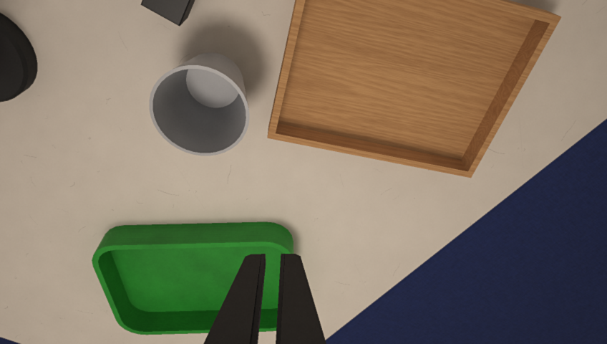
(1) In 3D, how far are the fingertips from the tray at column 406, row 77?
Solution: 12.5 inches
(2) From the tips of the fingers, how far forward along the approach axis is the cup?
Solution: 11.3 inches
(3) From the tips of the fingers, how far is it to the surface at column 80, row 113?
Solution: 14.8 inches
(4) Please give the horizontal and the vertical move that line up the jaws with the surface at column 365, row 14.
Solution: 2.8 inches to the right, then 1.2 inches up
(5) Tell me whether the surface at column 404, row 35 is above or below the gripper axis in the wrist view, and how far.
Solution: 0.4 inches up
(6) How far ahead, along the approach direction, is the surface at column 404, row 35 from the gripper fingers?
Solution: 11.5 inches
